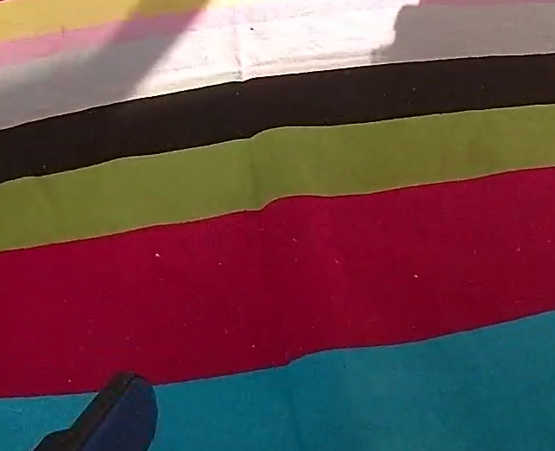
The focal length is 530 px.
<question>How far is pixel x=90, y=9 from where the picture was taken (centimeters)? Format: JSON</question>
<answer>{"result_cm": 31.9}</answer>
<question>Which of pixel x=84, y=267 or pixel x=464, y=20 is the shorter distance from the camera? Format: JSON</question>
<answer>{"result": "pixel x=84, y=267"}</answer>
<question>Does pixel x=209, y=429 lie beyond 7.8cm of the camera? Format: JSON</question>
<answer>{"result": true}</answer>
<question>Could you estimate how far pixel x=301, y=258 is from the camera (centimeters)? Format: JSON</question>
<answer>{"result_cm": 19.4}</answer>
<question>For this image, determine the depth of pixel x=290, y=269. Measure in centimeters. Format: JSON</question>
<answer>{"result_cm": 19.2}</answer>
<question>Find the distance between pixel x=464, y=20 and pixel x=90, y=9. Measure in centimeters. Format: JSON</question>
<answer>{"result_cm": 23.8}</answer>
